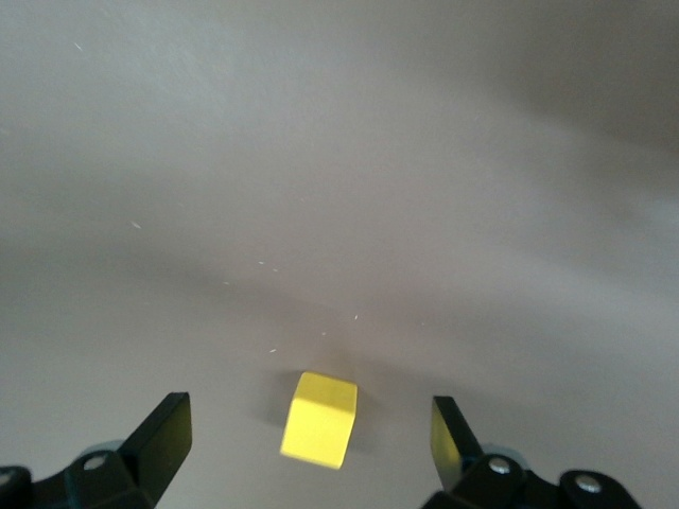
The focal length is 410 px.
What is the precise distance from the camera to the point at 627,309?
32.8 centimetres

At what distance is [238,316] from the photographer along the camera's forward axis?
0.353 m

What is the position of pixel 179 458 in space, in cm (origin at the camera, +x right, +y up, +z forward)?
(-5.6, -7.0, 14.1)

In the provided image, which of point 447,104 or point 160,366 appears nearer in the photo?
point 447,104

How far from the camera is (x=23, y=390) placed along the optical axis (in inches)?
15.03

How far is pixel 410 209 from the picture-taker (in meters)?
0.326

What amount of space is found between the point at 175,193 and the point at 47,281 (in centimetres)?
14.6

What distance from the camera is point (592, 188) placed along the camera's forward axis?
0.313 m

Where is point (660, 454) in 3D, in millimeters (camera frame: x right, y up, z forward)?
(272, -170, 349)

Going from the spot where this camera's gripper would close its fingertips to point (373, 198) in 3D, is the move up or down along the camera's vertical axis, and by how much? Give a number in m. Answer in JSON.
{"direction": "up", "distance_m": 0.105}

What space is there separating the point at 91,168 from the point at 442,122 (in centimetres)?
28.7

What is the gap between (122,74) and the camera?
32.2 centimetres

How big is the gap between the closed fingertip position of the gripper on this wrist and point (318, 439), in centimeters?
17.0

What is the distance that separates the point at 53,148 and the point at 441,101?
0.317 metres

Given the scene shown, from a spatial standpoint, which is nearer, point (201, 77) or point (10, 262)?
point (201, 77)

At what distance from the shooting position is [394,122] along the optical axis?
12.39 inches

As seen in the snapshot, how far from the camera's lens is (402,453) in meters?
0.366

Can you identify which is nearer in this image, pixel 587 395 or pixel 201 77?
pixel 201 77

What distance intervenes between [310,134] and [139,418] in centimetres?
30.1

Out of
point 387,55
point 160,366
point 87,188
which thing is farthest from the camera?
point 160,366

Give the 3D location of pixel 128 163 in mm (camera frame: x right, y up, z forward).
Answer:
(-175, 76, 335)

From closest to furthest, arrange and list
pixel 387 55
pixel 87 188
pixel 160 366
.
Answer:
pixel 387 55 < pixel 87 188 < pixel 160 366

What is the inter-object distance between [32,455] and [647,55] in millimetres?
629

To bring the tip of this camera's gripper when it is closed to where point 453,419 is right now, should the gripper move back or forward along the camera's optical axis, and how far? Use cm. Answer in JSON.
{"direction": "back", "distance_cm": 3.7}

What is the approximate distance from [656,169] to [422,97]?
0.185 meters

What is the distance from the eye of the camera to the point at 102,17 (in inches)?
12.43

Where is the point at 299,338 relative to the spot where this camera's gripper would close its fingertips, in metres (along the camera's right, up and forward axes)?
(-0.026, -0.011, 0.189)
